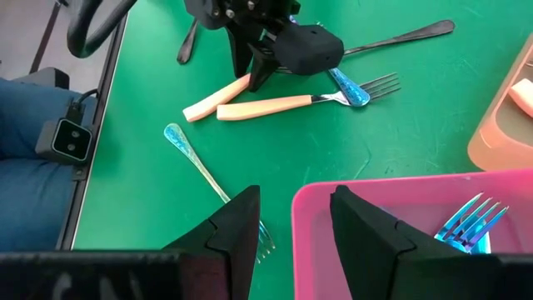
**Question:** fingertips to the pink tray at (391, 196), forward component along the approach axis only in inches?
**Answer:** 3.9

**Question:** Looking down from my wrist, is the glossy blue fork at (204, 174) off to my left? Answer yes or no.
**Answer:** yes

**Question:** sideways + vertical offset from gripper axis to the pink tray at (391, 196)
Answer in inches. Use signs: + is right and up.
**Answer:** [3.5, -2.2]

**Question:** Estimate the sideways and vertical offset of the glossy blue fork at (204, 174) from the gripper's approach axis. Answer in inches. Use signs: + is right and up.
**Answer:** [-3.3, -3.0]

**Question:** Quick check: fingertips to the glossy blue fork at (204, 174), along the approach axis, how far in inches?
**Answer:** 7.0

